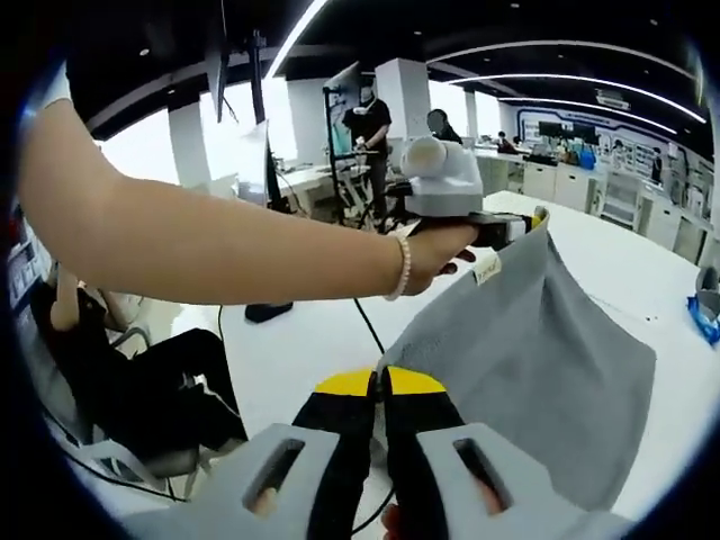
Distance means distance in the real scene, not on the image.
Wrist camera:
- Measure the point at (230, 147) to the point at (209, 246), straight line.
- ~5.00 meters
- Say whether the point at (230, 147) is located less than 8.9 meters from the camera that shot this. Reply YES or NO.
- YES
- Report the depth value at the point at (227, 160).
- ~3.76 meters
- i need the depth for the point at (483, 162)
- ~2.85 meters
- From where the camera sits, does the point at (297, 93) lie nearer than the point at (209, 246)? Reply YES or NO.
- NO
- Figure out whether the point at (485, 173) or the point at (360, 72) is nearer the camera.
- The point at (360, 72)
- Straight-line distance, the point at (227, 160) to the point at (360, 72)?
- ~3.78 meters
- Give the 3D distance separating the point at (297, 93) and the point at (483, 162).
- ~3.87 meters
